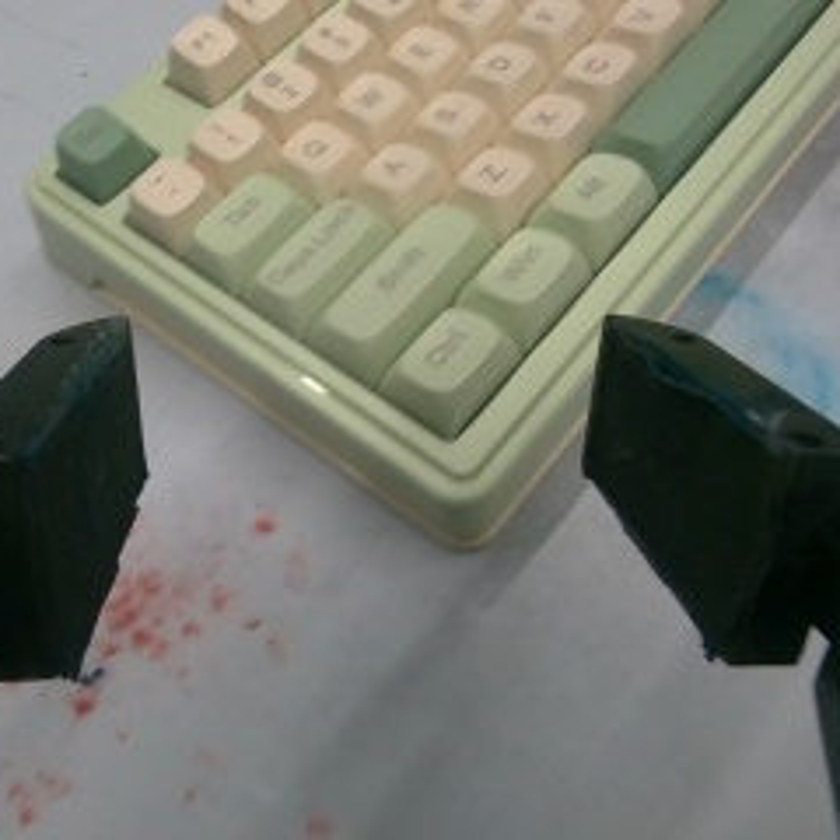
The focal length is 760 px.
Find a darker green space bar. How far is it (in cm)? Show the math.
Pixel: (726, 61)
Endpoints: (683, 49), (743, 103)
Span in the image = sqrt((743 - 683)^2 + (103 - 49)^2) = 81 px
True span: about 1.7 cm
Distance = focal length * true span / span in the image = 760 * 1.7 / 81 = 16.0 cm
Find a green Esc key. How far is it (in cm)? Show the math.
Pixel: (106, 155)
Endpoints: (69, 184), (126, 127)
Span in the image = sqrt((126 - 69)^2 + (184 - 127)^2) = 81 px
True span: about 1.9 cm
Distance = focal length * true span / span in the image = 760 * 1.9 / 81 = 17.8 cm
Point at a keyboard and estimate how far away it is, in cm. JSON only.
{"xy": [390, 183], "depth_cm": 16.0}
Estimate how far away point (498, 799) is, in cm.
12.7
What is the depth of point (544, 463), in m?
0.149
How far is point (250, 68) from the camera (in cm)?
19.0
